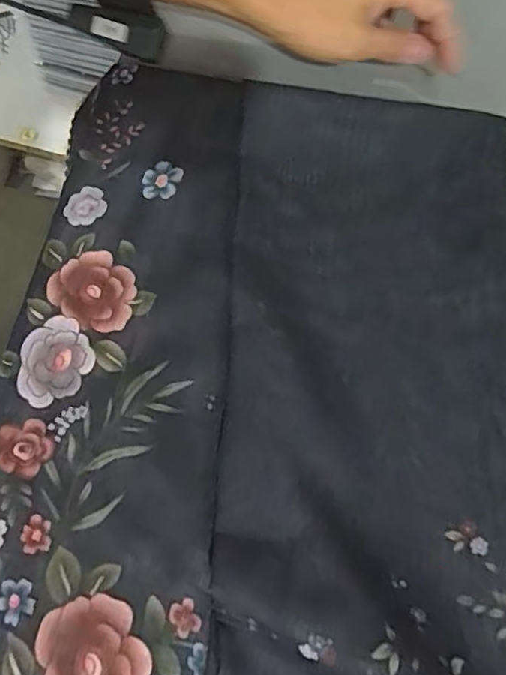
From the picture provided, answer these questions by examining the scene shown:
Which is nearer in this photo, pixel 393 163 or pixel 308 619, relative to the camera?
pixel 308 619

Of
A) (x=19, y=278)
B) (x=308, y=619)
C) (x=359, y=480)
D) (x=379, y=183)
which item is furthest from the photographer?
(x=19, y=278)

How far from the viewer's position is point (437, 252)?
0.398 metres

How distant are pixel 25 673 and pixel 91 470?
0.095 m

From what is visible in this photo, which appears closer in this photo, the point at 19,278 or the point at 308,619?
the point at 308,619

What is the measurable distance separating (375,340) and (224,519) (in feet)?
0.439

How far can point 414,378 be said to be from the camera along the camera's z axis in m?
0.381

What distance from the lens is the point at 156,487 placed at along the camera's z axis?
0.353 m

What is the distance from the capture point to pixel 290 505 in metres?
0.348

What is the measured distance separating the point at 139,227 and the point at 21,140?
514mm

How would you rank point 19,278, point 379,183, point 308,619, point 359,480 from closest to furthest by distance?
point 308,619
point 359,480
point 379,183
point 19,278

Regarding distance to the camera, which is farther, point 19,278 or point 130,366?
point 19,278

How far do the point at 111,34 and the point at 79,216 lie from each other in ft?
0.422

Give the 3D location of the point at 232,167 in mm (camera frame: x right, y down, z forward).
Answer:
(-14, -118, 401)

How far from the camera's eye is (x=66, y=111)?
79.4 cm

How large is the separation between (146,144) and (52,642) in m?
0.296

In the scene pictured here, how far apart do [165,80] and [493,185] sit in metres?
0.237

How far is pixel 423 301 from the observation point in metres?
0.391

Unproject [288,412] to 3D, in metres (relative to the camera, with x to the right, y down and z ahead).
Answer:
(0.017, 0.038, 0.361)

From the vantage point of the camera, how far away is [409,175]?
40.6 cm

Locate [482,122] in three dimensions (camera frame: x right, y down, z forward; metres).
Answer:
(0.153, -0.146, 0.405)

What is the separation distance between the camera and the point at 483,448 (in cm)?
37.8

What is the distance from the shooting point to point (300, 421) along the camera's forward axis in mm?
361
